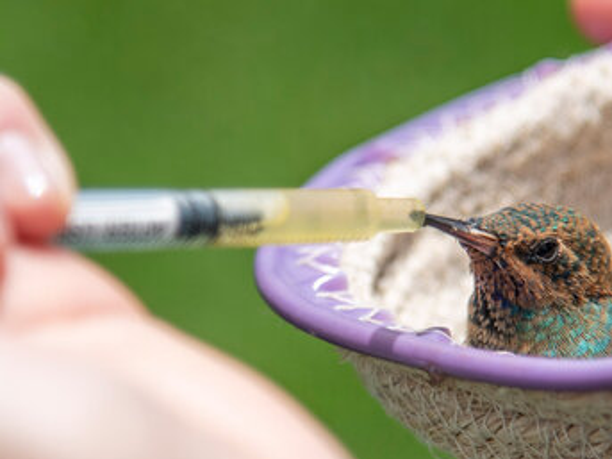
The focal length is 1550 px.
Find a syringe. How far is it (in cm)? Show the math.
Position in the image: (232, 218)
Edges: (68, 222), (421, 211)
Size in the image = √((421 - 68)² + (222 - 211)²) = 353 px
Real size ≈ 3.6 cm
Distance from the camera = focal length · real size / size in the image = 1550 · 3.6 / 353 = 15.8 cm
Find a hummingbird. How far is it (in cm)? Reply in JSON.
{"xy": [550, 286], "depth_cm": 19.8}
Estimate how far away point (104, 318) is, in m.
0.143
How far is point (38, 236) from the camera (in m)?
0.140
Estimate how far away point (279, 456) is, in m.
0.143
